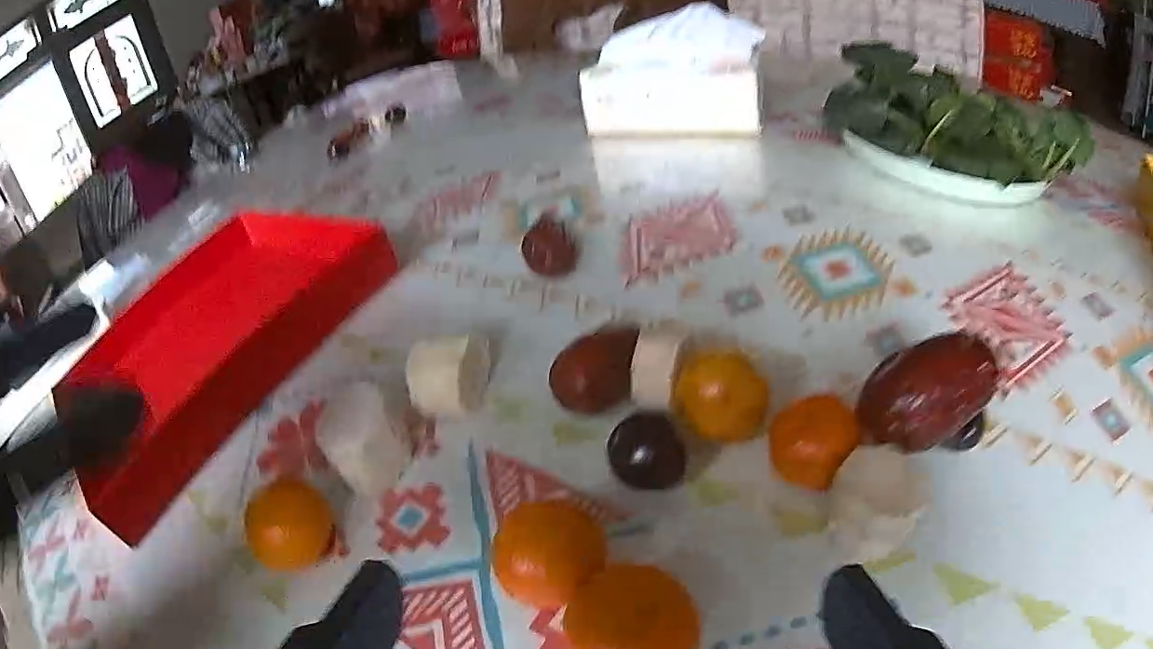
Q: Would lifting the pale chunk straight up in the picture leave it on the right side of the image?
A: no
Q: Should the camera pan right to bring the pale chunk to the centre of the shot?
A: no
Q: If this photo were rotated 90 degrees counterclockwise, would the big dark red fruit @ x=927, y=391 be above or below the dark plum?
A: above
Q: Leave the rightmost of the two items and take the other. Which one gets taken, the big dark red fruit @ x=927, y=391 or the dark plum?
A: the dark plum
